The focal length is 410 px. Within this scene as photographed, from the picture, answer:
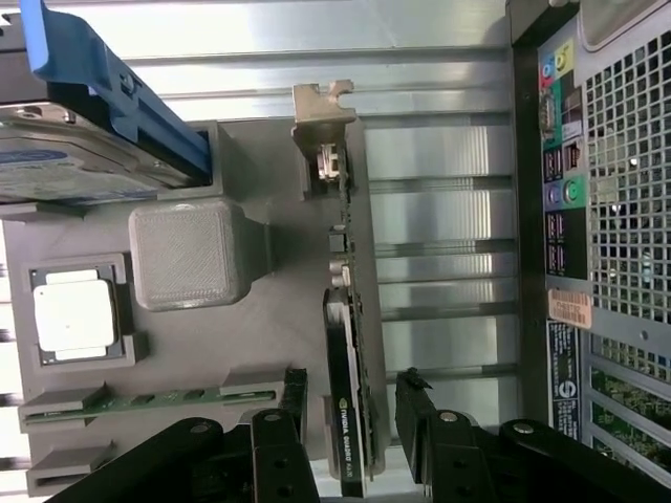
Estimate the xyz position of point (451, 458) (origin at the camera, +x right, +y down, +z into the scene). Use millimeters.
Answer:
(24, 42, 84)

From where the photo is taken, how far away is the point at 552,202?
0.232 m

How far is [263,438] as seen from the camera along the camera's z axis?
3.63 inches

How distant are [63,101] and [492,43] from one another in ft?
0.799

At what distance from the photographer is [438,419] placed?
102mm

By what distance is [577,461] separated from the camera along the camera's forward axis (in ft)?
0.274

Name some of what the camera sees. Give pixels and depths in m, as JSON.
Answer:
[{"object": "gpu", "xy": [347, 356], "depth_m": 0.174}]

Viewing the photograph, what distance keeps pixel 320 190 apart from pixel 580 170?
134 millimetres

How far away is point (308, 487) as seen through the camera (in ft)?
0.245

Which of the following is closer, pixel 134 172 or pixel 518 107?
pixel 134 172

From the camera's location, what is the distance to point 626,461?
0.682 ft

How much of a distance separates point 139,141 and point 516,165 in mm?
200

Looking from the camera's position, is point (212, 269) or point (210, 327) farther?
point (210, 327)

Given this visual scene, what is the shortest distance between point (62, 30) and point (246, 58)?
0.576ft

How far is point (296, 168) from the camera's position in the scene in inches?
9.75

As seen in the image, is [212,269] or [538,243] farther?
[538,243]

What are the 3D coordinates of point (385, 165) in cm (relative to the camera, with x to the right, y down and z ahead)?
(3.1, -5.6, 25.4)

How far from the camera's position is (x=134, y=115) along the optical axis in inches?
4.98
